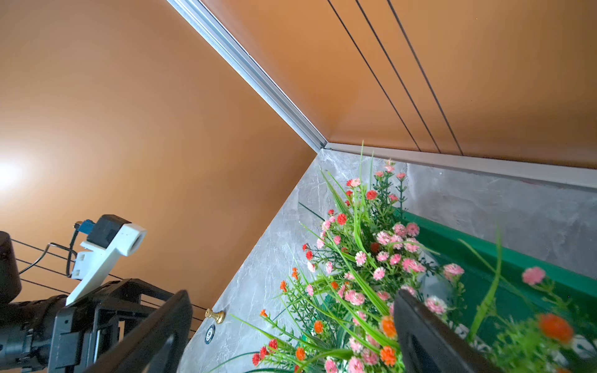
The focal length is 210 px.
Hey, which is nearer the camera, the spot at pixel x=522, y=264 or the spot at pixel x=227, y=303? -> spot at pixel x=522, y=264
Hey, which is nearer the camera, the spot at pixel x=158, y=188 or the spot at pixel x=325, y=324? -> spot at pixel x=325, y=324
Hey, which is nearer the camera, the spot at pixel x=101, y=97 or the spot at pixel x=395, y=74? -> spot at pixel x=395, y=74
